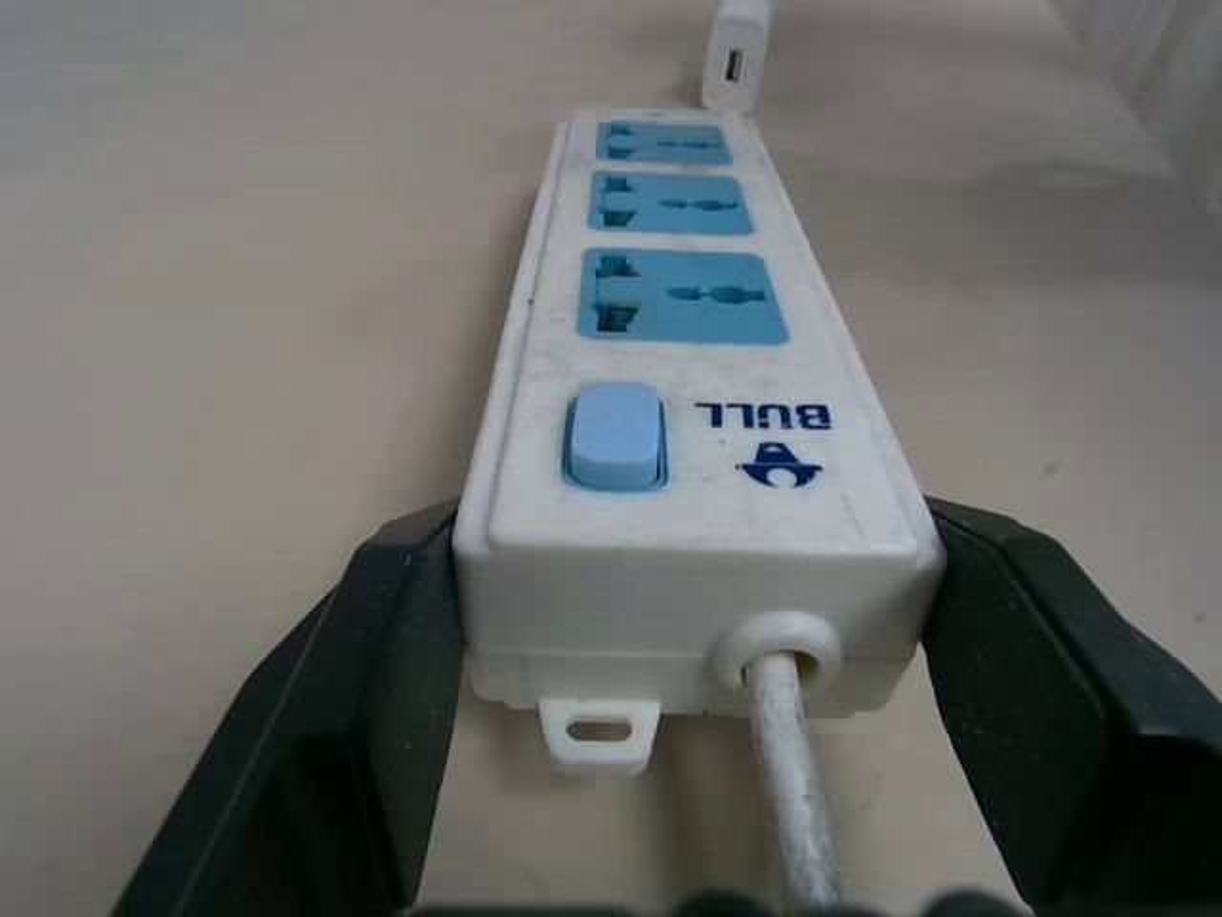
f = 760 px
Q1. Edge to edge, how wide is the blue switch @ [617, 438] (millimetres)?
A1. 12mm

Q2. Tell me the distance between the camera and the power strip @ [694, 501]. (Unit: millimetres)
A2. 89mm

